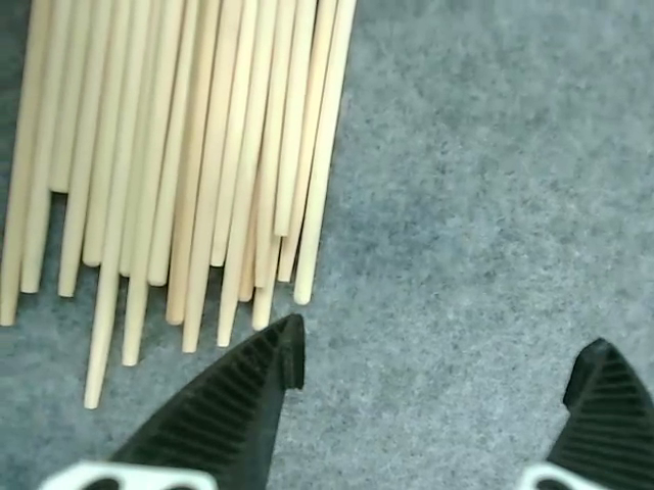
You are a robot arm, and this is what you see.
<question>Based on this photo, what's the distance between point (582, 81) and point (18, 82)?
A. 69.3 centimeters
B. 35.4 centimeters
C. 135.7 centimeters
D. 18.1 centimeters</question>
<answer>D</answer>
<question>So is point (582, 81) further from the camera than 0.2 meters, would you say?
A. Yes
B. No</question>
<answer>B</answer>
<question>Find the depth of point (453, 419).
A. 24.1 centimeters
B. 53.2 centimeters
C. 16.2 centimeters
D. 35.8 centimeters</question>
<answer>C</answer>
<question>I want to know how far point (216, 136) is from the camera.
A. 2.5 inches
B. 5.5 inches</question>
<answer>B</answer>
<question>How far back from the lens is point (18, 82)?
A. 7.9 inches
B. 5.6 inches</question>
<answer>B</answer>
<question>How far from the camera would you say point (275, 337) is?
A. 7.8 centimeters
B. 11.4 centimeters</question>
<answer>B</answer>
